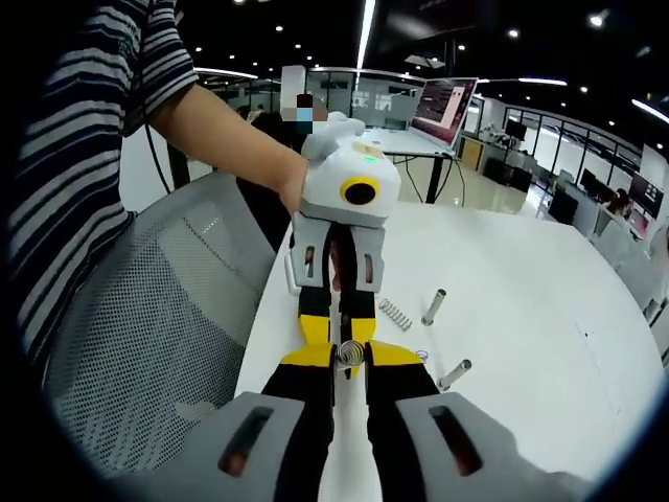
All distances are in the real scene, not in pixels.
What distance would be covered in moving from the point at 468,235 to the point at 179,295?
1.830 feet

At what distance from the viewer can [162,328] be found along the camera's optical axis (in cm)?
16.0

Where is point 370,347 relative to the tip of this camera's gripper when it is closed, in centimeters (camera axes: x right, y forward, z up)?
(0.9, -2.5, 1.3)

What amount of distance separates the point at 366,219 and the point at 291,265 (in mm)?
69

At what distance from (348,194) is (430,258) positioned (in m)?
0.289

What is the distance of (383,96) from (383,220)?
18.267ft

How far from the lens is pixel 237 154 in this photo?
212 millimetres

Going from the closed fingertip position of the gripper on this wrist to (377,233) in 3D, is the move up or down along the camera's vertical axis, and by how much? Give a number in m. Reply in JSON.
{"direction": "up", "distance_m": 0.075}

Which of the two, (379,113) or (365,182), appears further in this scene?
(379,113)

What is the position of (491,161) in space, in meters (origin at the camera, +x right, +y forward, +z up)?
(3.034, 3.530, 1.777)

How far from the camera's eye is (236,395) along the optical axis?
17.5 centimetres

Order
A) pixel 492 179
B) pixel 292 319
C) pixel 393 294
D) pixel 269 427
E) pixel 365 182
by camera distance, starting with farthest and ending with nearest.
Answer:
pixel 492 179
pixel 393 294
pixel 292 319
pixel 365 182
pixel 269 427

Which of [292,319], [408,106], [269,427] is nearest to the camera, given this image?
[269,427]

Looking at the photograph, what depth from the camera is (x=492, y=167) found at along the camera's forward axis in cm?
357.0

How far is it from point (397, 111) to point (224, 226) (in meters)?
5.504

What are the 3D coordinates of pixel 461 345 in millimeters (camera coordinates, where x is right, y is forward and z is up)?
(152, 237, -125)

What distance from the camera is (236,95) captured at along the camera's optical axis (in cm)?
379.5

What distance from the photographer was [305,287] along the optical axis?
159 millimetres

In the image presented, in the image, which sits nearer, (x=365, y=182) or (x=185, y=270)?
(x=365, y=182)

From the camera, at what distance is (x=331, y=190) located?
15.1cm

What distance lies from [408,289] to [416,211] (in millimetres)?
288

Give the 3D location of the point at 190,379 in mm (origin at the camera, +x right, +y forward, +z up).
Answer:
(-165, 165, -141)

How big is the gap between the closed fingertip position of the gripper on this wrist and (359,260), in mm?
74

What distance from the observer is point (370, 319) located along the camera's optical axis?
162mm

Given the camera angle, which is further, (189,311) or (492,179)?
(492,179)

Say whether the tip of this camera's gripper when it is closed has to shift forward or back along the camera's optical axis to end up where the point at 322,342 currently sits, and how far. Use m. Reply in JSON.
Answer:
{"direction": "forward", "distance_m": 0.020}

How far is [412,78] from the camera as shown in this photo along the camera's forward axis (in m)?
4.011
